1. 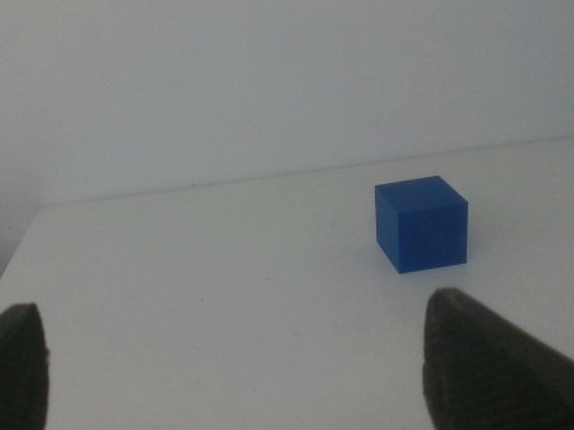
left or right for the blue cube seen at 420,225 My answer: right.
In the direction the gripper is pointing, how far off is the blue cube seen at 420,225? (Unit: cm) 29 centimeters ahead.
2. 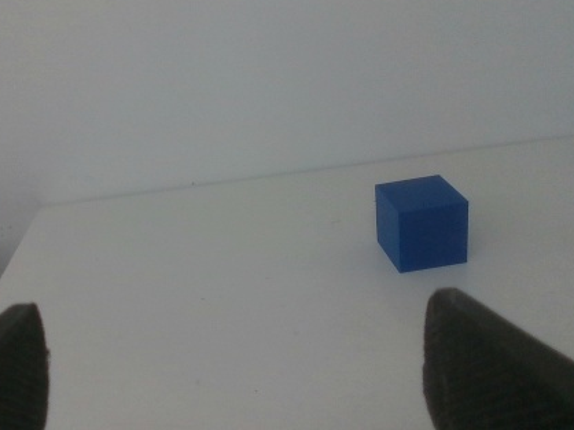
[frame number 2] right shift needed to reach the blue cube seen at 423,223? yes
